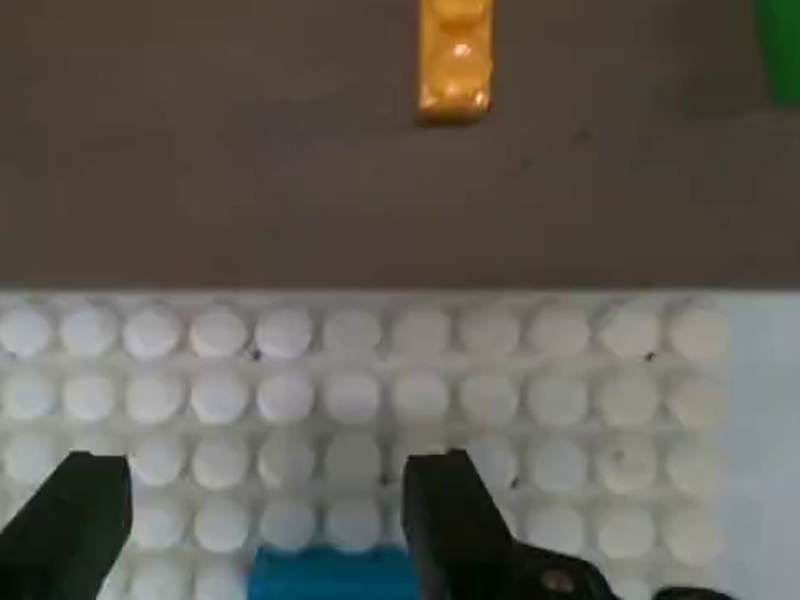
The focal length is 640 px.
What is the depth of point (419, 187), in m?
0.324
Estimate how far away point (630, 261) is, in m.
0.319
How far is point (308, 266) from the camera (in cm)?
33.0
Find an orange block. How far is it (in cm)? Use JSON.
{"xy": [457, 66], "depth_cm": 26.9}
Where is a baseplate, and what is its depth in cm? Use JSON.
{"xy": [268, 414], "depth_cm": 30.0}
